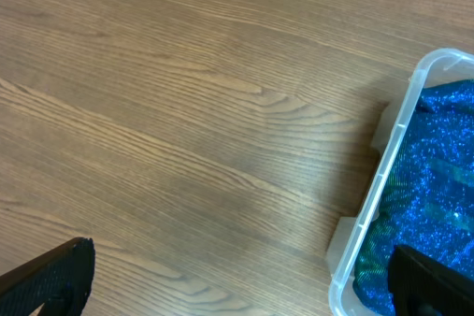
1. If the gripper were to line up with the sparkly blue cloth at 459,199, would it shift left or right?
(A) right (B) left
(A)
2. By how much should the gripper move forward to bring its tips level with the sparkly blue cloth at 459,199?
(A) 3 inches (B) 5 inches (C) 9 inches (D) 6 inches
(D)
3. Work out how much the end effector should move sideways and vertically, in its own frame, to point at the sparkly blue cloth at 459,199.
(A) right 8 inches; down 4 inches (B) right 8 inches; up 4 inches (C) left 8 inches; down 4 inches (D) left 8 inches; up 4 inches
(A)
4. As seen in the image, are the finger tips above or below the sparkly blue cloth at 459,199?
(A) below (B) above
(A)
